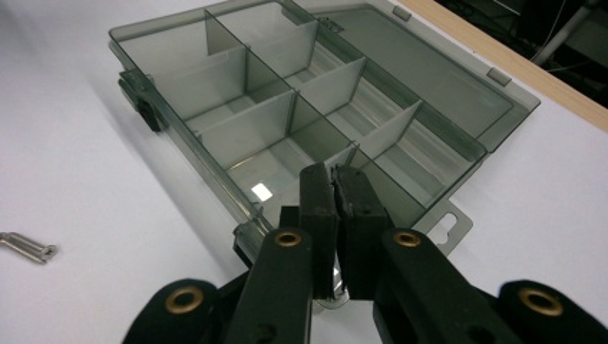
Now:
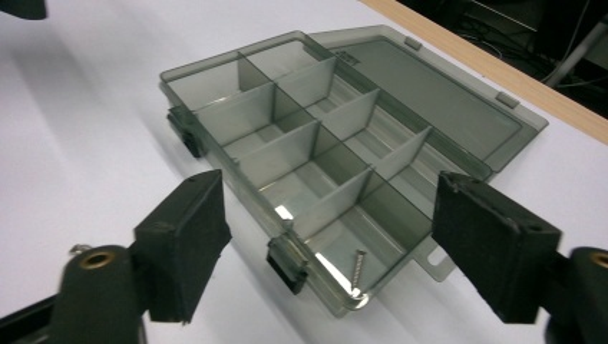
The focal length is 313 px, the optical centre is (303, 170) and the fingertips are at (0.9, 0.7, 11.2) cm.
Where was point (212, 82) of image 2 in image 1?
[174, 44]
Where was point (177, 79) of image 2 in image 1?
[130, 39]
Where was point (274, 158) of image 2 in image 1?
[245, 132]
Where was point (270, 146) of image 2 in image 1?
[239, 118]
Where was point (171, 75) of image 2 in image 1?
[123, 33]
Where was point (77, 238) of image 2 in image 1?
[6, 225]
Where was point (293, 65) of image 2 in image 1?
[270, 30]
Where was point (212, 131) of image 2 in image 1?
[171, 99]
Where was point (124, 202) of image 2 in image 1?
[67, 183]
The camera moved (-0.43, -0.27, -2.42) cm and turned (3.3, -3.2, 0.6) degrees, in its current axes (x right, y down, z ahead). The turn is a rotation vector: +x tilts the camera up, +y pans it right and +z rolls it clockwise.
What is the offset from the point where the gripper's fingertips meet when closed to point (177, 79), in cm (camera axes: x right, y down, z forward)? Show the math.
In image 1: (130, 39)
Lens distortion: small
Corrected for the turn = (130, 39) rotated by (-3.3, 3.2, -0.6) degrees = (154, 65)
Shift in x = 154 − 177 = -23 px
Pixels from centre = 154 − 303 = -149 px
Depth = (focal length × move right − pixels from centre × move ahead) ÷ shift = (313 × (-0.43) − (-149) × (-2.42)) ÷ (-23) = (-134.59 − 360.58) ÷ (-23) = -495.17 ÷ (-23) = 21.5 cm
Right of the camera ≈ -8.8 cm
Down from the camera ≈ -6.4 cm
From the fingertips = (right, down, depth) − fingertips = (-8.8, -6.4, 21.5) − (0.9, 0.7, 11.2) = (-9.7, -7.1, 10.3) cm
Would the fingertips close on that exact spot? no
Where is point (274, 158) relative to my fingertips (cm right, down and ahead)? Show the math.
In image 1: (245, 132)
Lens distortion: small
Corrected for the turn = (245, 132) rotated by (-3.3, 3.2, -0.6) degrees = (263, 151)
Shift in x = 263 − 274 = -11 px
Pixels from centre = 263 − 303 = -40 px
Depth = (focal length × move right − pixels from centre × move ahead) ÷ shift = (313 × (-0.43) − (-40) × (-2.42)) ÷ (-11) = (-134.59 − 96.8) ÷ (-11) = -231.39 ÷ (-11) = 21.0 cm
Right of the camera = (x − centre x) × depth ÷ focal length = (274 − 303) × 21.0 ÷ 313 = -1.9 cm
Down from the camera = (y − centre y) × depth ÷ focal length = (158 − 170) × 21.0 ÷ 313 = -0.8 cm
From the fingertips = (right, down, depth) − fingertips = (-1.9, -0.8, 21.0) − (0.9, 0.7, 11.2) = (-2.8, -1.5, 9.8) cm
Would the fingertips close on that exact spot? no
